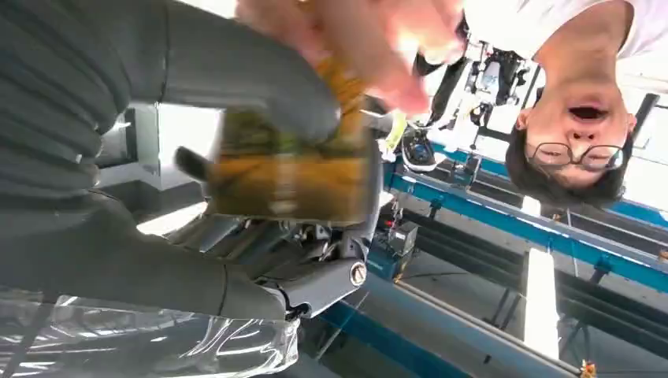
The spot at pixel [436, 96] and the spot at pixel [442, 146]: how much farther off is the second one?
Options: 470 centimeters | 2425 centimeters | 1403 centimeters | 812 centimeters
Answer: 470 centimeters
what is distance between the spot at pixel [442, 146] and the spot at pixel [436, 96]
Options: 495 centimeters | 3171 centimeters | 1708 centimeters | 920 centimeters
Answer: 495 centimeters
